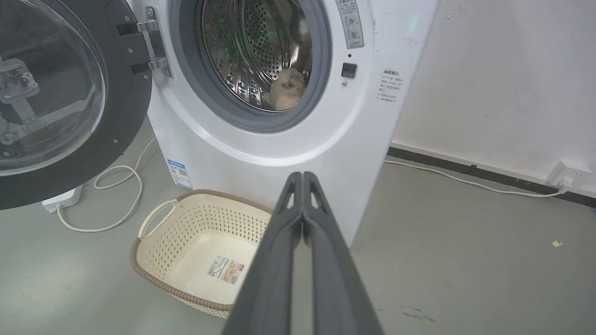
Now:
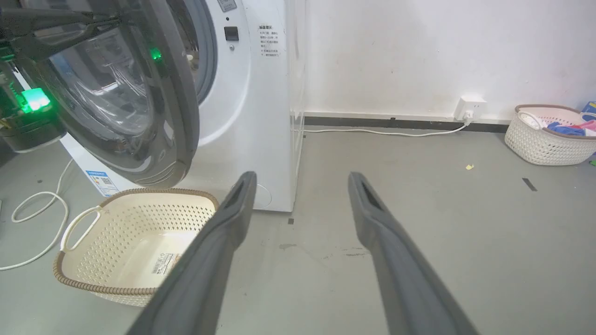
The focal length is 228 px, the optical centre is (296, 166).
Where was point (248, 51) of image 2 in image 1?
[361, 91]
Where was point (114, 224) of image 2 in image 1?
[184, 218]
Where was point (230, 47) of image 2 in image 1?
[343, 83]
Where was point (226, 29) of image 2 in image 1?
[345, 64]
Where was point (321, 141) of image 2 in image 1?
[387, 174]
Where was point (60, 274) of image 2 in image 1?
[134, 261]
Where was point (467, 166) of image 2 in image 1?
[554, 242]
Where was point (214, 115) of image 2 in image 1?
[301, 140]
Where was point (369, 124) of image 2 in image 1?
[444, 166]
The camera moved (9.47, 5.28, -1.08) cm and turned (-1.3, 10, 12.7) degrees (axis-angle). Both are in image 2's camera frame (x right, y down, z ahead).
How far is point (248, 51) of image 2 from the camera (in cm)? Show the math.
Match in image 1: (361, 91)
Lens distortion: small
With the camera's turn undone = (361, 91) rotated by (1.3, -10, -12.7) degrees = (302, 79)
Parallax in x = 302 - 248 = 54 px
Pixels from centre = 302 - 296 = 6 px
Depth = (focal length * move right - pixels from centre * move ahead) / parallax = (228 * 9.47 - 6 * (-1.08)) / 54 = (2159.16 - (-6.48)) / 54 = 2165.64 / 54 = 40.1 cm
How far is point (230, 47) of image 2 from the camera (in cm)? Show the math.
Match in image 1: (343, 83)
Lens distortion: small
With the camera's turn undone = (343, 83) rotated by (1.3, -10, -12.7) degrees = (283, 74)
Parallax in x = 283 - 230 = 53 px
Pixels from centre = 283 - 296 = -13 px
Depth = (focal length * move right - pixels from centre * move ahead) / parallax = (228 * 9.47 - (-13) * (-1.08)) / 53 = (2159.16 - 14.04) / 53 = 2145.12 / 53 = 40.5 cm
